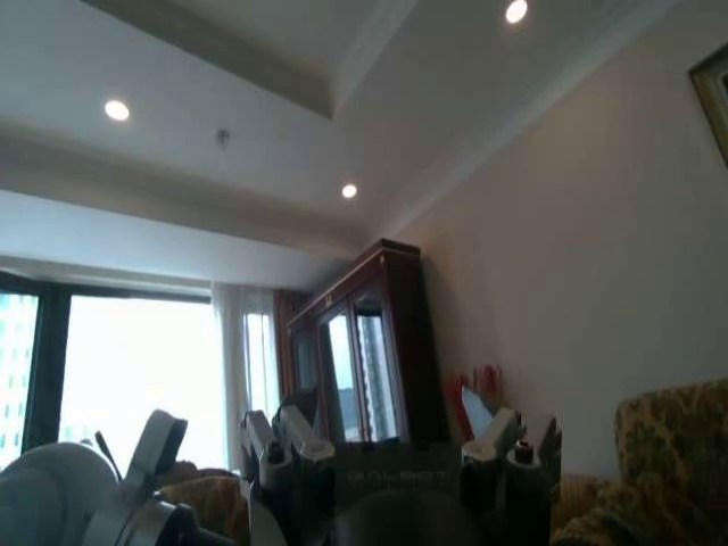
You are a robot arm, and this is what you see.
Given pixel (535, 48) and pixel (414, 174), the farther one from the lens is pixel (414, 174).
Comparing pixel (573, 238) and pixel (490, 213), the smaller distance from the camera belongs to pixel (573, 238).
Pixel (535, 48) and pixel (490, 213) are 0.8 m apart.
The camera is separated from pixel (195, 72) by 2.0 m.
The distance of pixel (195, 72) from pixel (395, 251) is about 1.6 m.
